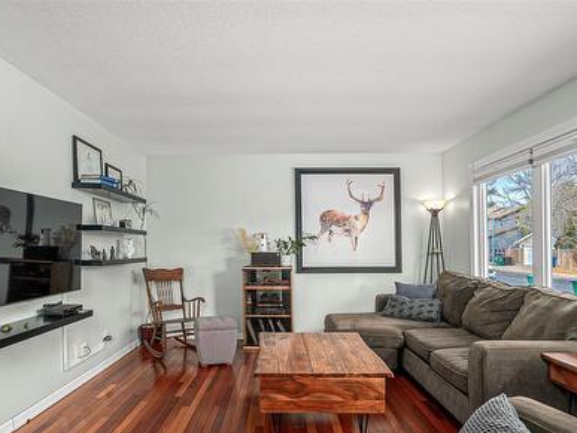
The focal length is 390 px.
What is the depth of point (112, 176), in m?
4.330
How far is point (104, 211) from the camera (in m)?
4.100
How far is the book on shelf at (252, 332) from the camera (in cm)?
479.7
